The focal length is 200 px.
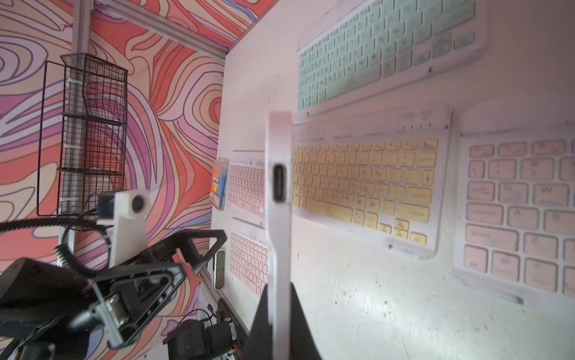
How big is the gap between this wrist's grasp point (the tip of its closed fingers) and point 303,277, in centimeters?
26.2

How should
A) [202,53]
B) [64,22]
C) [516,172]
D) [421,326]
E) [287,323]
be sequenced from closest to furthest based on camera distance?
[287,323]
[516,172]
[421,326]
[64,22]
[202,53]

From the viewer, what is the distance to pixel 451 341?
0.18 metres

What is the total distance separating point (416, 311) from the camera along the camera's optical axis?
207 millimetres

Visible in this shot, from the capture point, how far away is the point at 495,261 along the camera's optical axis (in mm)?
163

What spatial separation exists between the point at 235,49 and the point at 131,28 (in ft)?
0.98

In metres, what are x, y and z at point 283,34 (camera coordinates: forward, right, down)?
(0.436, 0.012, -0.294)

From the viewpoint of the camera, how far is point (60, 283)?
222mm

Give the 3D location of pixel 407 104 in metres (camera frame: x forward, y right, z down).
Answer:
(0.227, 0.146, -0.079)

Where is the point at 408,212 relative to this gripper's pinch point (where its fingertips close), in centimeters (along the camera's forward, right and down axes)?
(12.2, 14.0, -1.8)

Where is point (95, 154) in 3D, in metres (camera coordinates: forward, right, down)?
(0.545, -0.495, -0.064)

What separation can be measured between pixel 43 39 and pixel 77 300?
0.61 m

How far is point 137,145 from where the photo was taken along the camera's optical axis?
617 mm

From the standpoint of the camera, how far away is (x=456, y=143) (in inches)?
7.43

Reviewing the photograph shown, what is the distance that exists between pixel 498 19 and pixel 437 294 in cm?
23.6

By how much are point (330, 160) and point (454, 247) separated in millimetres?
170

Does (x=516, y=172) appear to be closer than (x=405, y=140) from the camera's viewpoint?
Yes

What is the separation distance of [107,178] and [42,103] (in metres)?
0.21

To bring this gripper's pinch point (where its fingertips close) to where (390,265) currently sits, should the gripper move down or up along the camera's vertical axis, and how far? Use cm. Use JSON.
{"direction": "down", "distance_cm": 4.0}

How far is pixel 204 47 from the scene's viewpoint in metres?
0.69

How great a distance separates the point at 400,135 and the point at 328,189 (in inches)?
4.59

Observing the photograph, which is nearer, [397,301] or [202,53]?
[397,301]

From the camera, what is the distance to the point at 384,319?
0.23 meters

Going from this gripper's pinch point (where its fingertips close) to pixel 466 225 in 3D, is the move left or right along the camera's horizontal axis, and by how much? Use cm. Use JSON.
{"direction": "right", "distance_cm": 16.7}

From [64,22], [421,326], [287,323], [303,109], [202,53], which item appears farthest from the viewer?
[202,53]

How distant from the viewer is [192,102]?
2.293ft
